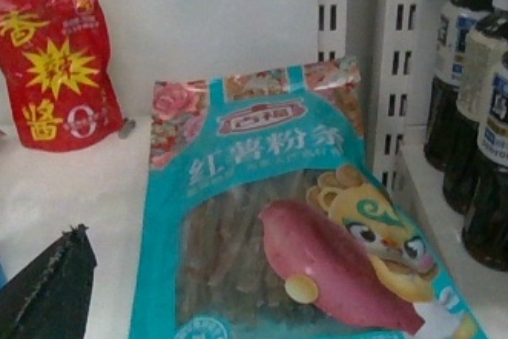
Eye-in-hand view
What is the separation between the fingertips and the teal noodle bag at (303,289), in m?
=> 0.259 metres
